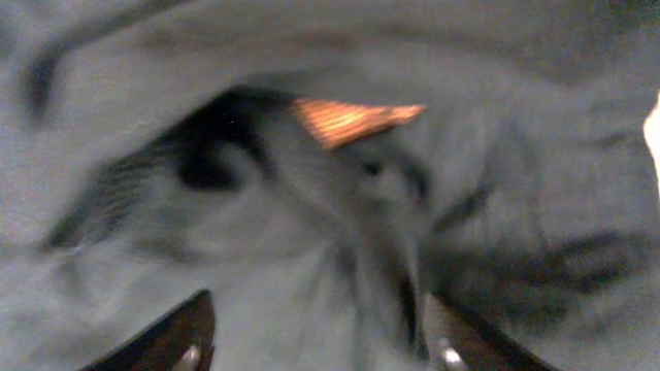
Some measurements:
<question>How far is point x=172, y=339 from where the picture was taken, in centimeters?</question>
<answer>7</answer>
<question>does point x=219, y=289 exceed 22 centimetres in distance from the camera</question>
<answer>No.</answer>
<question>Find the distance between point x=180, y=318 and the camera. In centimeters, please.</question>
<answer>7</answer>
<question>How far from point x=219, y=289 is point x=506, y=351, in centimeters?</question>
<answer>10</answer>
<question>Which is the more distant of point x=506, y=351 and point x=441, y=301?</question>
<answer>point x=441, y=301</answer>
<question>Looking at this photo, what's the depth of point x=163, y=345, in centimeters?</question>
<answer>6</answer>
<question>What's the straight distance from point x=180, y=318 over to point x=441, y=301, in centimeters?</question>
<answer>6</answer>
